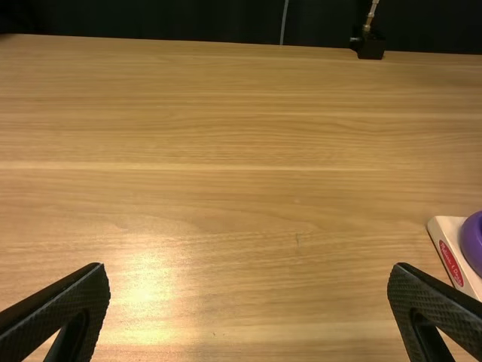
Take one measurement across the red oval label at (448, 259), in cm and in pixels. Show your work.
True size ≈ 3.8 cm
Edges: (439, 240), (462, 286)
Size in the image = √((462 - 439)² + (286 - 240)²) = 51 px
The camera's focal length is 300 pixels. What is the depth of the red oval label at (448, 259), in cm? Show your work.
Distance = focal length × true size / size in the image = 300 × 3.8 / 51 = 22.4 cm
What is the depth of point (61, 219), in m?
0.250
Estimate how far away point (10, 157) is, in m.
0.301
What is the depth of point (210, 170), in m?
0.304
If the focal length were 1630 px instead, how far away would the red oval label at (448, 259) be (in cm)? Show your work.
Distance = focal length × true size / size in the image = 1630 × 3.8 / 51 = 121.5 cm
